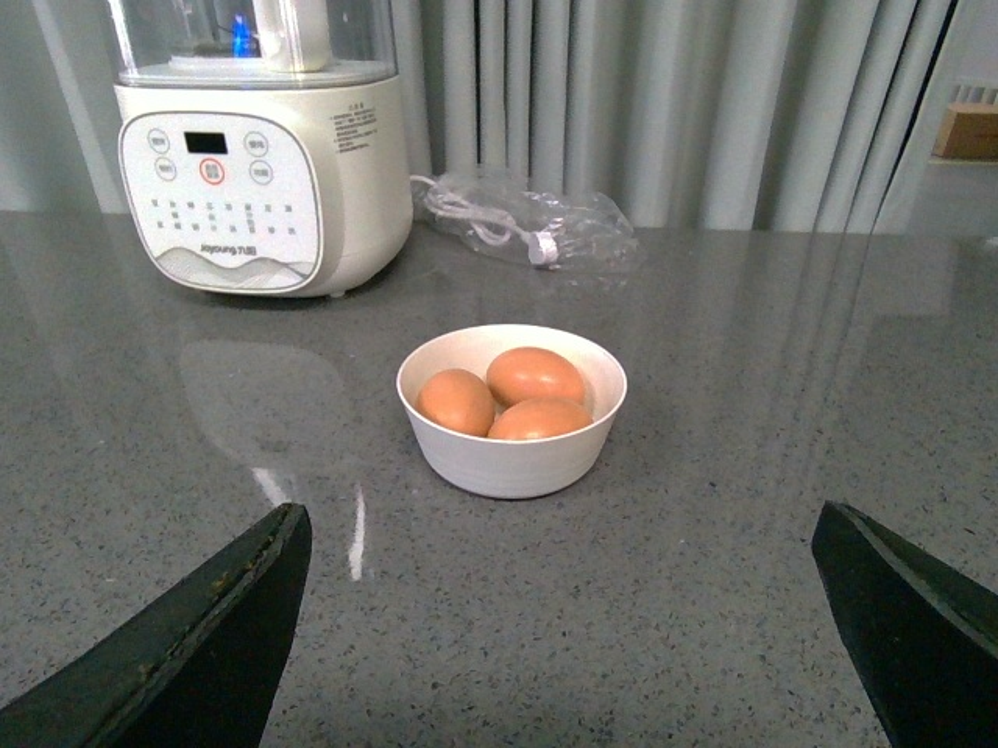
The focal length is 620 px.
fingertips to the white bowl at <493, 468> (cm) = 19.3
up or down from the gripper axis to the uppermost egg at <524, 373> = down
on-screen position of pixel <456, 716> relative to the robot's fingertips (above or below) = below
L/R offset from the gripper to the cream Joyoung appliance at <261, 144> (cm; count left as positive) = 17.6
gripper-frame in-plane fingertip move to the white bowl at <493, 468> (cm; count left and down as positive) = (1.2, 11.2)
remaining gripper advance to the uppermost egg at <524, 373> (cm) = 22.8
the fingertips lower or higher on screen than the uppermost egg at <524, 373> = lower
